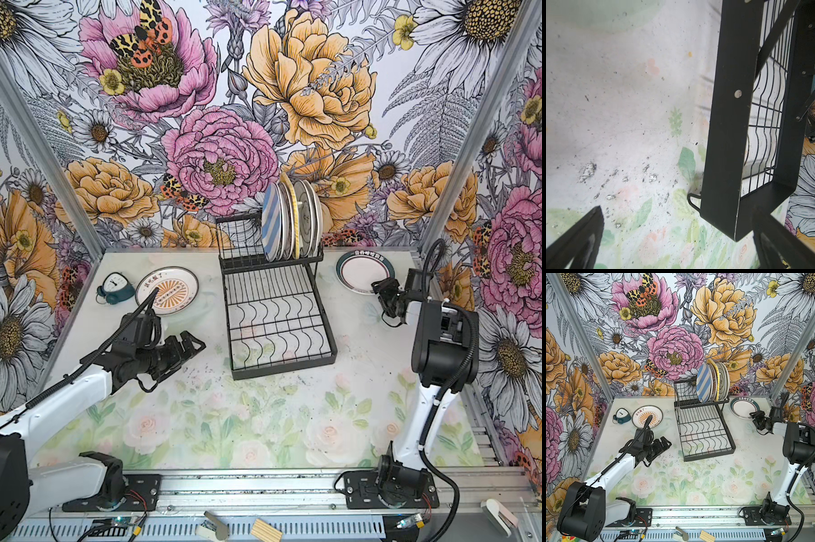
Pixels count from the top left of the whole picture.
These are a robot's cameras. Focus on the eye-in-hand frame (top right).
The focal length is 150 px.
Is the dish rack @ [724, 139] inside 4.3 cm of the manipulator's finger tips?
no
